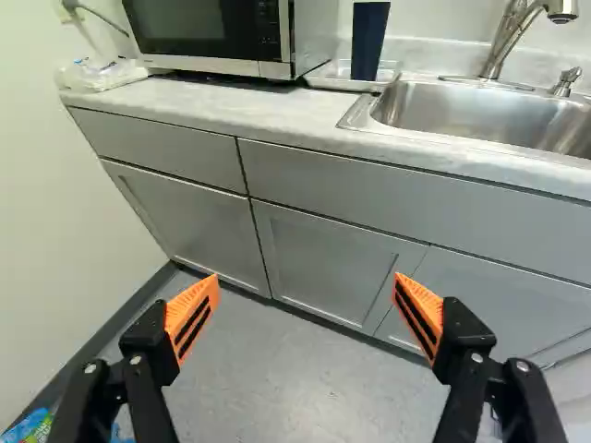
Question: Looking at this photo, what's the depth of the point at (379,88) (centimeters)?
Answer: 54.7 cm or so.

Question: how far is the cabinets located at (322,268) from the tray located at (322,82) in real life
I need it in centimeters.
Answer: Roughly 52.7 cm.

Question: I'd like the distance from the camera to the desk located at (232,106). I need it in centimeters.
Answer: That's 51.0 cm.

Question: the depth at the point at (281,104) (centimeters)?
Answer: It's roughly 51.8 cm from the lens.

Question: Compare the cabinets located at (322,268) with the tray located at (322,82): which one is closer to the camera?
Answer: Going with the tray.

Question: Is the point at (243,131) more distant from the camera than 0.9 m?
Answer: No

